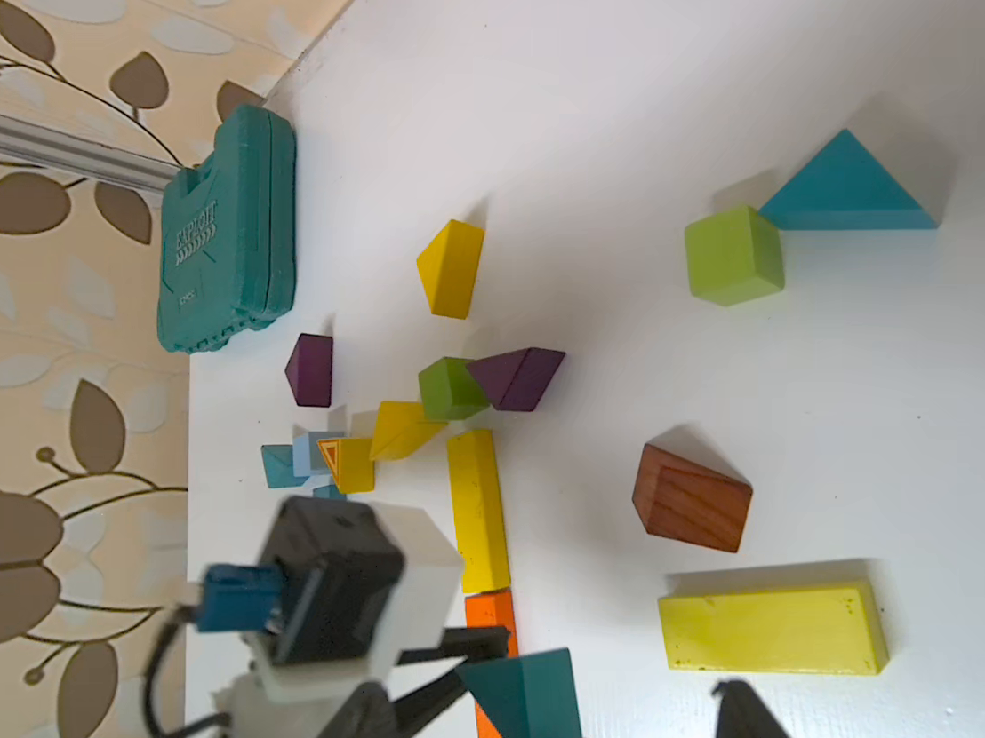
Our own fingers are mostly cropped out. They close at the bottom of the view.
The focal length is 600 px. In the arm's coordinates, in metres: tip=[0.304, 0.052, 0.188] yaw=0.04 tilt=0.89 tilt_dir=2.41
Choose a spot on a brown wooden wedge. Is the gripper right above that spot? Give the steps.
Brown wooden wedge: pixel (692, 500)
Going straight down, the gripper lands at: (859, 565)
Error right in the picture ≈ -0.061 m
Error up in the picture ≈ 0.020 m
Picture right, in the arm's axes = (cos(yaw), sin(yaw)) = (cos(0.04), sin(0.04)) = (0.999, 0.040)
Picture up, in the arm's axes = (-sin(yaw), cos(yaw)) = (-0.040, 0.999)
Move = error right × picture right + error up × picture up = -0.061 × (0.999, 0.040) + 0.020 × (-0.040, 0.999) = (-0.062, 0.018) m
New position = tip + move = (0.304, 0.052) + (-0.062, 0.018) = (0.242, 0.070) m
Length of the move = √((-0.062)² + 0.018²) = 0.065 m
Lined up (within 0.02 m)? 0.065 ≥ 0.02, so no
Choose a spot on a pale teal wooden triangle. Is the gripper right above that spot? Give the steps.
Pale teal wooden triangle: pixel (844, 185)
Going straight down, the gripper lands at: (859, 565)
Error right in the picture ≈ 0.008 m, ignoring height (the point only appears left of the landing spot because of the viewpoint)
Error up in the picture ≈ 0.131 m
Picture right, in the arm's axes = (cos(yaw), sin(yaw)) = (cos(0.04), sin(0.04)) = (0.999, 0.040)
Picture up, in the arm's axes = (-sin(yaw), cos(yaw)) = (-0.040, 0.999)
Move = error right × picture right + error up × picture up = 0.008 × (0.999, 0.040) + 0.131 × (-0.040, 0.999) = (0.003, 0.131) m
New position = tip + move = (0.304, 0.052) + (0.003, 0.131) = (0.307, 0.183) m
Length of the move = √(0.003² + 0.131²) = 0.131 m
Lined up (within 0.02 m)? 0.131 ≥ 0.02, so no
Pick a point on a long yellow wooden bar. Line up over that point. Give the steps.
Long yellow wooden bar: pixel (478, 509)
Going straight down, the gripper lands at: (859, 565)
Error right in the picture ≈ -0.205 m
Error up in the picture ≈ 0.007 m
Picture right, in the arm's axes = (cos(yaw), sin(yaw)) = (cos(0.04), sin(0.04)) = (0.999, 0.040)
Picture up, in the arm's axes = (-sin(yaw), cos(yaw)) = (-0.040, 0.999)
Move = error right × picture right + error up × picture up = -0.205 × (0.999, 0.040) + 0.007 × (-0.040, 0.999) = (-0.205, -0.001) m
New position = tip + move = (0.304, 0.052) + (-0.205, -0.001) = (0.099, 0.051) m
Length of the move = √((-0.205)² + (-0.001)²) = 0.205 m
Lined up before moving (within 0.02 m)? 0.205 ≥ 0.02, so no
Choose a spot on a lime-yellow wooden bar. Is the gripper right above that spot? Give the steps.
Lime-yellow wooden bar: pixel (772, 629)
Going straight down, the gripper lands at: (859, 565)
Error right in the picture ≈ -0.030 m
Error up in the picture ≈ -0.026 m
Picture right, in the arm's axes = (cos(yaw), sin(yaw)) = (cos(0.04), sin(0.04)) = (0.999, 0.040)
Picture up, in the arm's axes = (-sin(yaw), cos(yaw)) = (-0.040, 0.999)
Move = error right × picture right + error up × picture up = -0.030 × (0.999, 0.040) + (-0.026) × (-0.040, 0.999) = (-0.029, -0.027) m
New position = tip + move = (0.304, 0.052) + (-0.029, -0.027) = (0.275, 0.025) m
Length of the move = √((-0.029)² + (-0.027)²) = 0.040 m
Lined up (within 0.02 m)? 0.040 ≥ 0.02, so no
